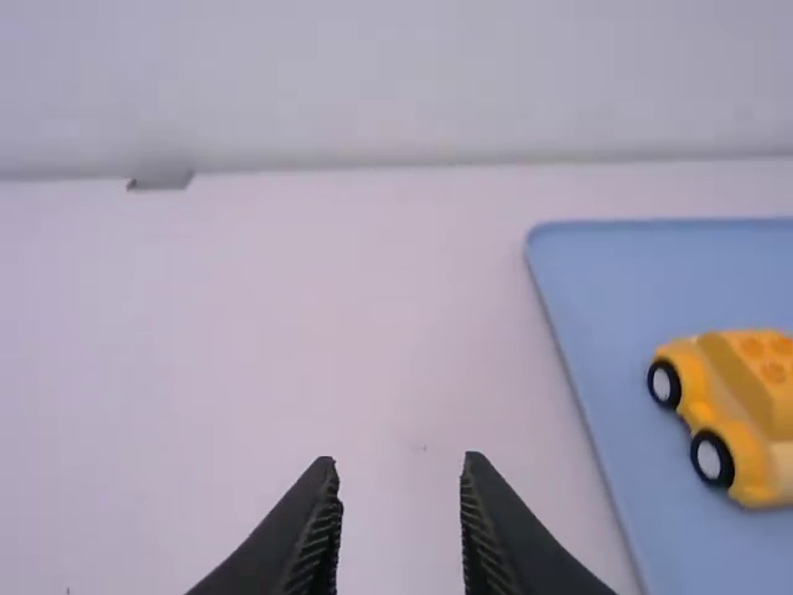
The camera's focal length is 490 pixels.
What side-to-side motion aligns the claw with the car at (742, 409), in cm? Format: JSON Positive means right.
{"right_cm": 16.8}
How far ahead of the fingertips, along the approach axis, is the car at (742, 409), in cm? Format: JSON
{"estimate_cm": 12.0}
